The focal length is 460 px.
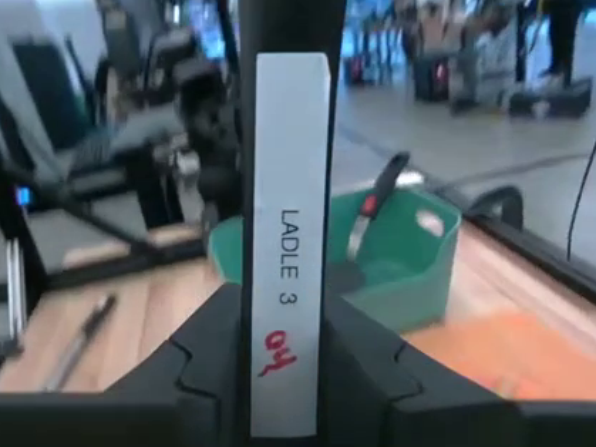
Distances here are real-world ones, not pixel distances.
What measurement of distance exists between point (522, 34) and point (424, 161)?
148.4cm

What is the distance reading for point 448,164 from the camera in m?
3.239

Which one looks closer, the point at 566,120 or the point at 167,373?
the point at 167,373

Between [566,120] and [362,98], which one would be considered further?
[362,98]

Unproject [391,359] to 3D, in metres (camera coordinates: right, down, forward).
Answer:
(0.014, 0.021, 0.072)

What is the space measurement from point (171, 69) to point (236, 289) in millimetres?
570

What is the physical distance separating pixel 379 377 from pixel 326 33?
0.168 ft

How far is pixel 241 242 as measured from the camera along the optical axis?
624mm

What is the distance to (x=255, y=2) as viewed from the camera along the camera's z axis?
0.227ft

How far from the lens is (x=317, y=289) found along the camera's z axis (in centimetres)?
7.9

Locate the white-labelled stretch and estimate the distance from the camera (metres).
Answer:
[290,251], 0.077 metres

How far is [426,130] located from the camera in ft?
13.298

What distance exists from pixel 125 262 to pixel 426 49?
4.544 metres

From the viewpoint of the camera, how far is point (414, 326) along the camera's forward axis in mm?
538

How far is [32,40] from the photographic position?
13.500ft

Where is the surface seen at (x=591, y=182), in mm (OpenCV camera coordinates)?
(1526, -212, 2637)

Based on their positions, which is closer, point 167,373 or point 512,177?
point 167,373

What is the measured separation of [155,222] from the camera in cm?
122.6
